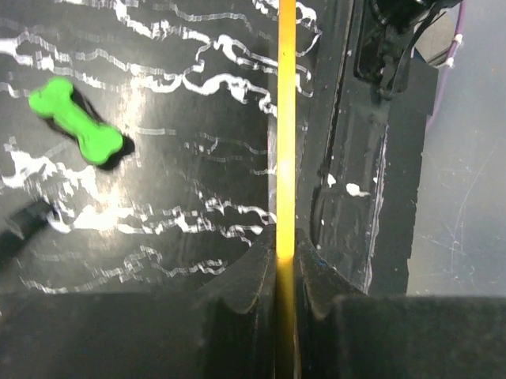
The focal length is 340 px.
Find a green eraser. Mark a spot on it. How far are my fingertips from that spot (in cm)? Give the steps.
Where the fingertips would meet: pixel (284, 233), depth: about 14.9 cm
Green eraser: pixel (99, 137), depth: about 28.0 cm
Forward = object depth - fingertip depth = 28.0 - 14.9 = 13.1 cm
Right of the fingertips: about -15.5 cm
Down from the fingertips: about -6.3 cm
Total distance = sqrt(forward^2 + right^2 + down^2) = sqrt(13.1^2 + (-15.5)^2 + (-6.3)^2) = 21.2 cm
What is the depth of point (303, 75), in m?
0.371
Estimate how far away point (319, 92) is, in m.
0.378
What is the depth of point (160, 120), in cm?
31.8
